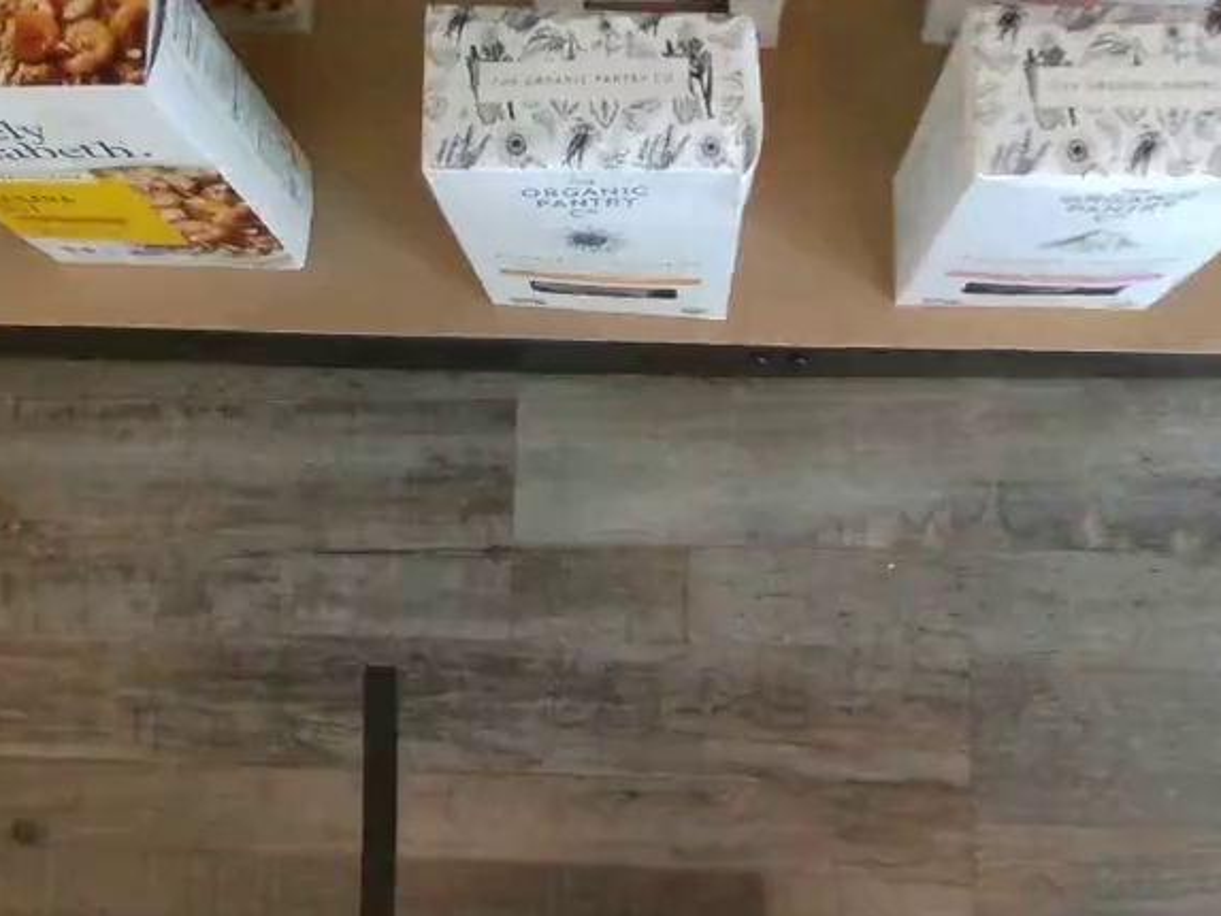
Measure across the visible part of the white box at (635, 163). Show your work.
Real size ≈ 12.1 cm
Edges: (424, 156), (754, 168)
Size in the image = √((754 − 424)² + (168 − 156)²) = 330 px
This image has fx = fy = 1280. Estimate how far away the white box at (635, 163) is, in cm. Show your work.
Depth = focal length × real size ÷ size in the image = 1280 × 12.1 ÷ 330 = 46.9 cm
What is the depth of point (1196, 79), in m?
0.457
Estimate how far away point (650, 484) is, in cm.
71.2
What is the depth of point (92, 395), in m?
0.741
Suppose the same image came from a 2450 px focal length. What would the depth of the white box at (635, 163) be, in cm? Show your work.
Depth = focal length × real size ÷ size in the image = 2450 × 12.1 ÷ 330 = 89.8 cm
